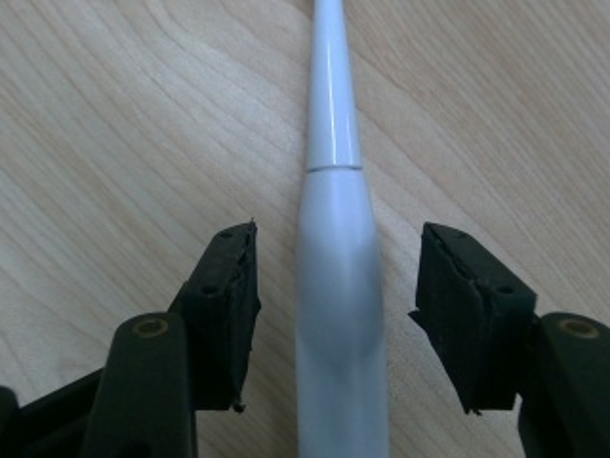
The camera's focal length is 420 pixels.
Depth of the spot at (466, 109) from the viewer?
Options: 12.9 cm | 6.3 cm | 3.1 cm
12.9 cm
Report the depth value at the spot at (416, 214).
Options: 25.7 cm | 18.2 cm | 12.8 cm
12.8 cm
how far between the spot at (466, 109) and the spot at (193, 121)
Options: 23.3 cm | 39.0 cm | 14.0 cm | 8.4 cm
8.4 cm
If I'm looking through this camera, how far away is the spot at (103, 94)?
Options: 26.0 cm | 56.2 cm | 12.0 cm
12.0 cm
The spot at (50, 172) — depth?
Options: 11.9 cm | 8.0 cm
11.9 cm
Where along the depth axis is the spot at (326, 252), counting from the camera?
Options: 11.0 cm | 5.4 cm
11.0 cm
So how far away from us is the spot at (29, 233) in this picture?
Options: 22.3 cm | 11.8 cm | 6.3 cm | 3.3 cm
11.8 cm
What's the depth to the spot at (193, 121)?
Options: 1.6 cm | 6.3 cm | 12.2 cm | 3.2 cm
12.2 cm
